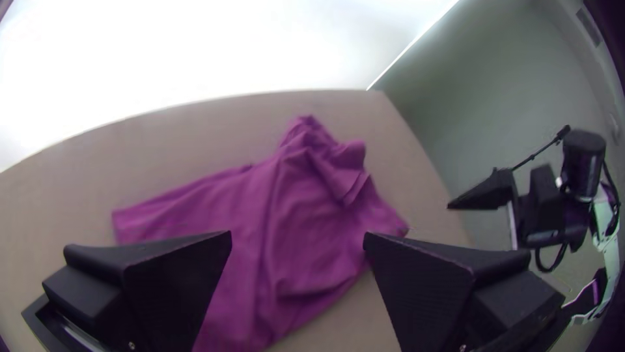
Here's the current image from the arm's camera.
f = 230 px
The point at (262,138) — depth?
(A) 30.8 cm (B) 18.3 cm (C) 52.0 cm
A
The point at (279,110) — depth?
(A) 35.0 cm (B) 17.5 cm (C) 49.5 cm (D) 24.8 cm
A
The point at (390,24) — depth?
(A) 26.1 cm (B) 56.9 cm
B
The point at (178,230) — depth?
(A) 5.5 cm (B) 19.5 cm (C) 12.8 cm (D) 8.4 cm
B
The point at (175,120) — depth?
(A) 35.6 cm (B) 25.4 cm (C) 49.8 cm
B
